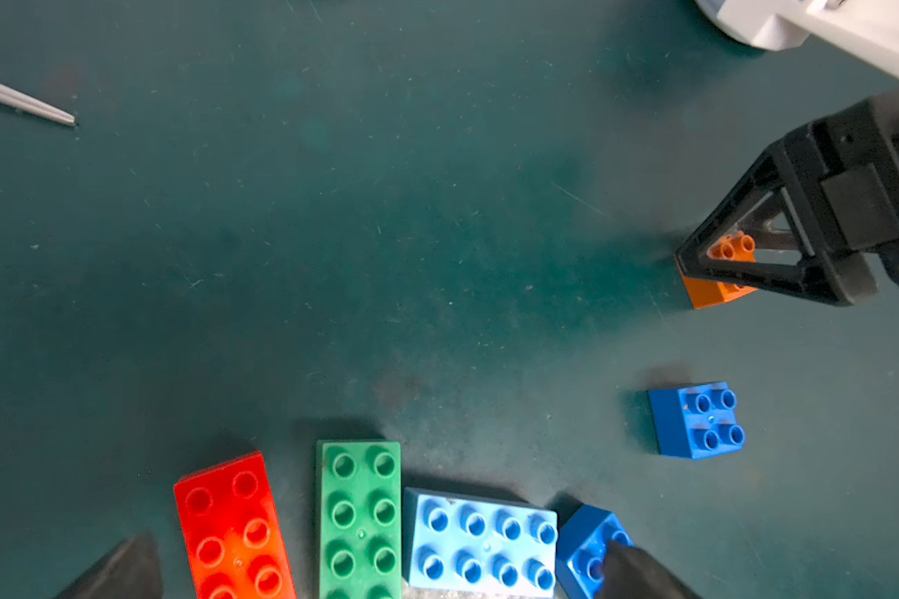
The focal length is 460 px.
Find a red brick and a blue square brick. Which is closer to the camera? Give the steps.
Red brick: pixel (237, 566), depth ≈ 16.2 cm
Blue square brick: pixel (582, 543), depth ≈ 19.7 cm
Comparison: 16.2 < 19.7
Closer: red brick
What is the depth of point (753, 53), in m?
0.310
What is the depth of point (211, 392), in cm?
18.9
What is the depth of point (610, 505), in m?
0.223
